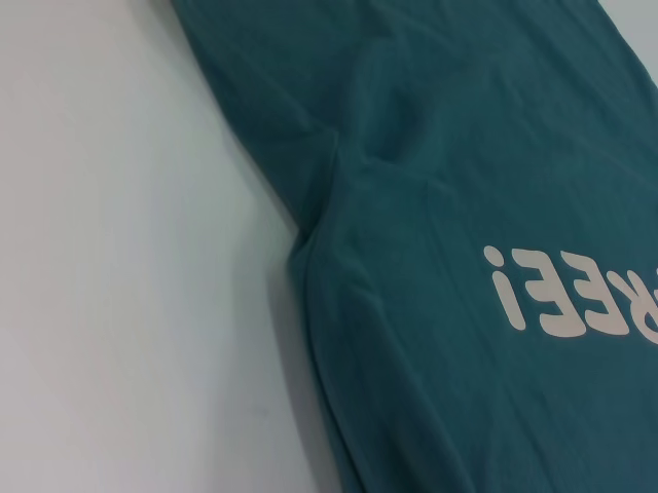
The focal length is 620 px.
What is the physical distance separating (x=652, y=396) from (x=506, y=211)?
12.3 centimetres

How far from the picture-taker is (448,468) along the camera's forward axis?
23.1 cm

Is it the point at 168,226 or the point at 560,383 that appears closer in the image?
the point at 168,226

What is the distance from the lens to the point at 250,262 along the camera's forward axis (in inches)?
10.11

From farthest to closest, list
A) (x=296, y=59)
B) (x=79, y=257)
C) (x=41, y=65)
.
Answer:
(x=296, y=59)
(x=41, y=65)
(x=79, y=257)

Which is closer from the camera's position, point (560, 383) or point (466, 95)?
point (560, 383)

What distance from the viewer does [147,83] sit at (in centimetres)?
28.8

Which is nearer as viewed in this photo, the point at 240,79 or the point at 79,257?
the point at 79,257

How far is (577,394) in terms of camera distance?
0.982ft

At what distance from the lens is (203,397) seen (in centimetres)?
21.4

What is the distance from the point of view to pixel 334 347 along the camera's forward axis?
234 mm

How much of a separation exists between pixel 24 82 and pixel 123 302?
105 mm

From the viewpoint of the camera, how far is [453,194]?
346mm

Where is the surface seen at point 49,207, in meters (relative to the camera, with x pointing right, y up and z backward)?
(-0.098, 0.015, -0.227)

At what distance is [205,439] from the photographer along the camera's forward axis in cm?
20.6

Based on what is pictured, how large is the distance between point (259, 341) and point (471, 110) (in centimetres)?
24.5

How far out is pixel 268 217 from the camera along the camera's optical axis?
27.6 cm

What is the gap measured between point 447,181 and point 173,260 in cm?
17.4

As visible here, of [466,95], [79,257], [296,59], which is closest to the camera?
[79,257]

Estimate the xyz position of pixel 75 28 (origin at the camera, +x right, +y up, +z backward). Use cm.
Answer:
(-11.1, 10.1, -28.6)

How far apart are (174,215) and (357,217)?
80 mm

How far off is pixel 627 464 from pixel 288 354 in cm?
17.0

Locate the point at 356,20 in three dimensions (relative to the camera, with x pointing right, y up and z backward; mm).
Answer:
(22, 150, -409)
